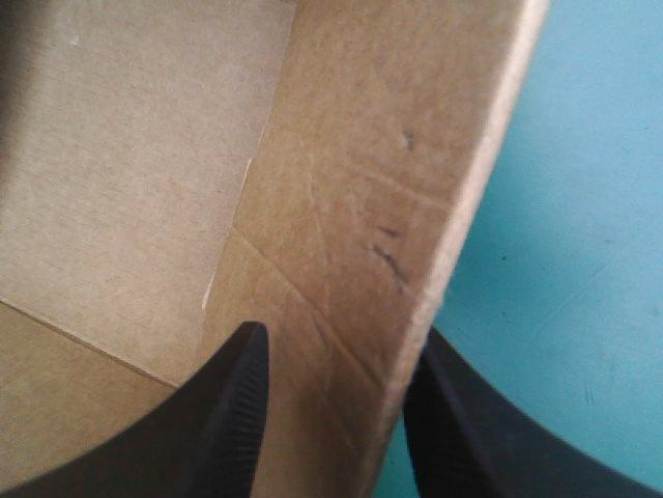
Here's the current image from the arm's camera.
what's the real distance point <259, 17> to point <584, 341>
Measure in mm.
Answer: 167 mm
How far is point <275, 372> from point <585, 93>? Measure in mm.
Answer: 138 mm
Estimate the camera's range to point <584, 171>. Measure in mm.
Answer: 179 mm
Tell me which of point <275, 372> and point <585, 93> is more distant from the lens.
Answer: point <585, 93>
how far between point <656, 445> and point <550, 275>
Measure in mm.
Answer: 69 mm
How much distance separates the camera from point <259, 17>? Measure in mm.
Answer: 192 mm
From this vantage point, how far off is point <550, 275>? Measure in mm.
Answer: 185 mm
